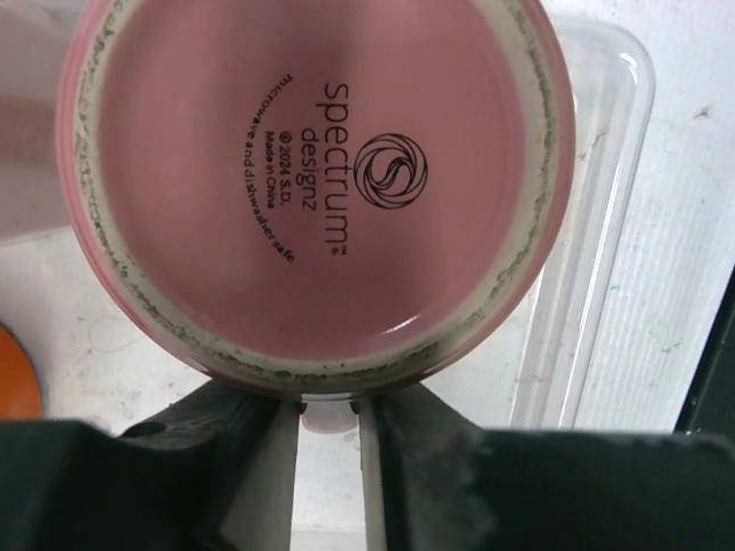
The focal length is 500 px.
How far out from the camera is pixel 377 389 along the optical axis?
89mm

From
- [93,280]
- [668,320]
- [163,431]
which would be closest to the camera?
[163,431]

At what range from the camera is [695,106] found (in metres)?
0.205

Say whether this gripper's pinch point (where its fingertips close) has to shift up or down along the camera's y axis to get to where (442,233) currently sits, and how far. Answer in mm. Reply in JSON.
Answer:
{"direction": "up", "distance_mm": 26}

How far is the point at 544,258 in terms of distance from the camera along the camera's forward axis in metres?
0.087

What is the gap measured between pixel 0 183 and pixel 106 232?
0.199 feet

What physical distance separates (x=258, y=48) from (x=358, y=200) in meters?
0.028

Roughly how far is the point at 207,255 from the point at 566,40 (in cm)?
17.5

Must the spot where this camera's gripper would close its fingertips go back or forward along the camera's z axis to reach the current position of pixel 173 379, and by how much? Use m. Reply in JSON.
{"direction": "forward", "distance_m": 0.054}

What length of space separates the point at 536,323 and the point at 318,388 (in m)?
0.154

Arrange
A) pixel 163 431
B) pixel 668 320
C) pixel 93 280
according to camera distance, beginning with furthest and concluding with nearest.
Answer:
pixel 668 320 > pixel 93 280 > pixel 163 431

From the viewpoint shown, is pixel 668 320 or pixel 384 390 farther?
pixel 668 320

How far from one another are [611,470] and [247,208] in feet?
0.207

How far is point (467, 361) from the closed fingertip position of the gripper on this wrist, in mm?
90

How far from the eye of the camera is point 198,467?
0.043 m

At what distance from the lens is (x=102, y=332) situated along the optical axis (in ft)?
0.639

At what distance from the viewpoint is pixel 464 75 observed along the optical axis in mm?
78

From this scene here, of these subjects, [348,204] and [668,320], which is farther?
[668,320]

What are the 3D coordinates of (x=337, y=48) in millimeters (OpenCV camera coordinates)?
(-5, -35, 76)

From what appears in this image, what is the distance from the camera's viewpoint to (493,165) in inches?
3.20

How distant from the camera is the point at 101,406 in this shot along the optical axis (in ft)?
0.660

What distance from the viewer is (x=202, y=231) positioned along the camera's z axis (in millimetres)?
79

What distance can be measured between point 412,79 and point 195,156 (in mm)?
36

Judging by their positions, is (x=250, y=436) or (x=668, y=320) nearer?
(x=250, y=436)

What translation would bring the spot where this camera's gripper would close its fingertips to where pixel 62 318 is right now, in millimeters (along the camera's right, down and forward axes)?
(-110, -2, 43)

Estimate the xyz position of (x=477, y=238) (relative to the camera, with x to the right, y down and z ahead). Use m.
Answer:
(0.018, -0.006, 0.083)

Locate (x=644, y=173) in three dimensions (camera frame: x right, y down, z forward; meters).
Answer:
(0.114, -0.042, 0.208)
